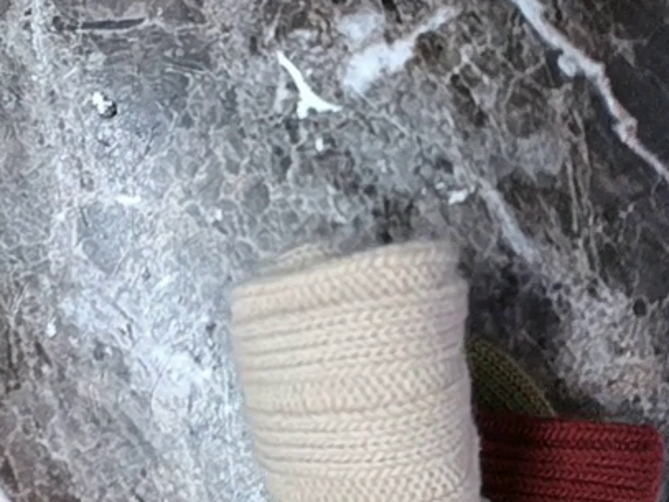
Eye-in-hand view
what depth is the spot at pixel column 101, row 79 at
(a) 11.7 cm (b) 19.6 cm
(a) 11.7 cm
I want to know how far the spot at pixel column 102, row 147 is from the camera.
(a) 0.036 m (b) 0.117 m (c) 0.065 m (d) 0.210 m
(b) 0.117 m
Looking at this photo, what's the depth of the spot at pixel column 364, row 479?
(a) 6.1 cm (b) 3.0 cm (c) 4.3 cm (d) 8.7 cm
(a) 6.1 cm
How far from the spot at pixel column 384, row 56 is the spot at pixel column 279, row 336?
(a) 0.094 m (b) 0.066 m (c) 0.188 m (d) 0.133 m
(b) 0.066 m
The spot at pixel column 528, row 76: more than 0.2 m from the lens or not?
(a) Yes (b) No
(b) No
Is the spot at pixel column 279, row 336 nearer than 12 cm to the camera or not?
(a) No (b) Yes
(b) Yes
